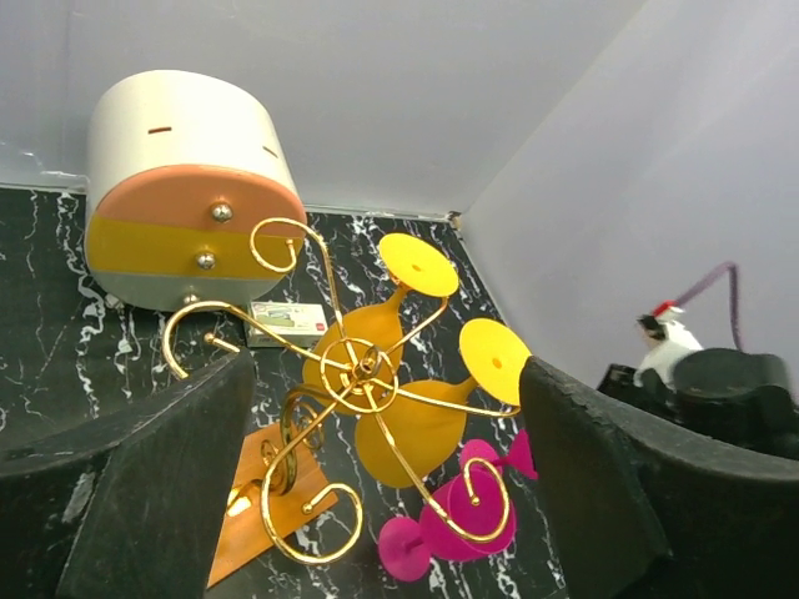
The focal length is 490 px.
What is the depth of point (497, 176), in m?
1.057
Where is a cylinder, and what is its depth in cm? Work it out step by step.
Location: (190, 167)
Opposite edges: (88, 188), (298, 195)
Size in pixels = √((298 - 88)² + (195 - 188)²) = 210 px
Physical size ≈ 20.7 cm
Depth = focal length × physical size / size in pixels = 490 × 20.7 / 210 = 48.3 cm
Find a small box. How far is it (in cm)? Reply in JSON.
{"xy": [301, 323], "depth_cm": 68.3}
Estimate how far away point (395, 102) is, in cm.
80.2
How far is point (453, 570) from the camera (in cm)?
61.5
